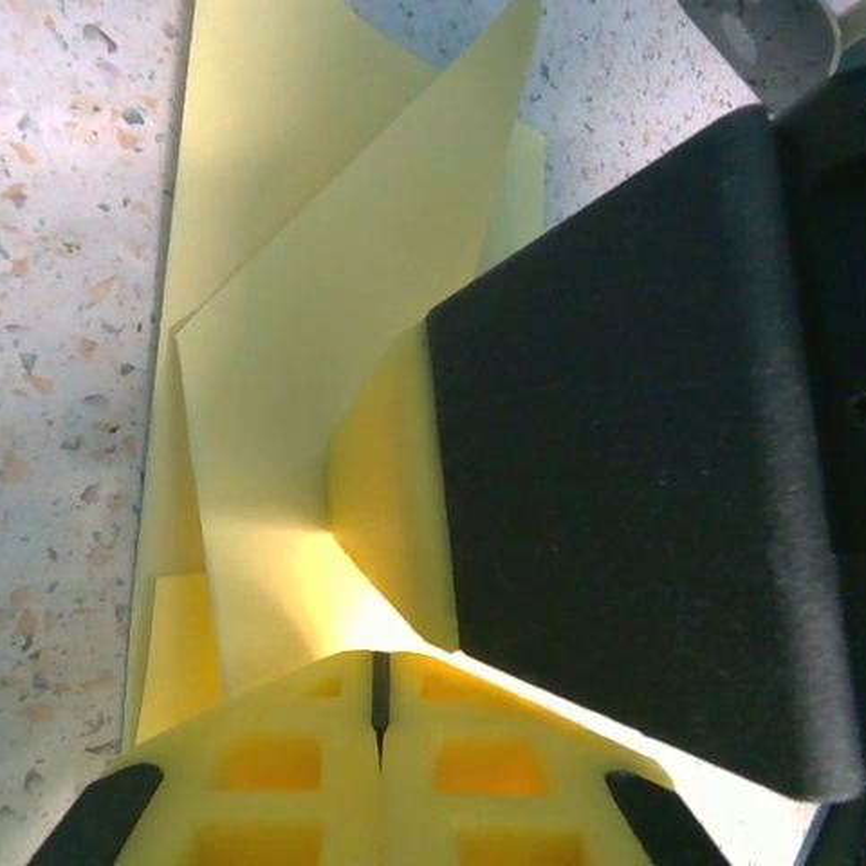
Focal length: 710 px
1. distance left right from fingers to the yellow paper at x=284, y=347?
1.7 centimeters to the left
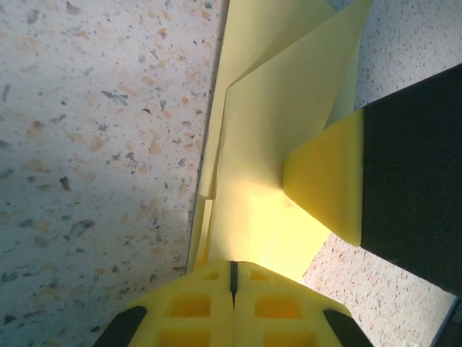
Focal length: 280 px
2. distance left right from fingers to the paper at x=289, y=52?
2.2 centimeters to the right
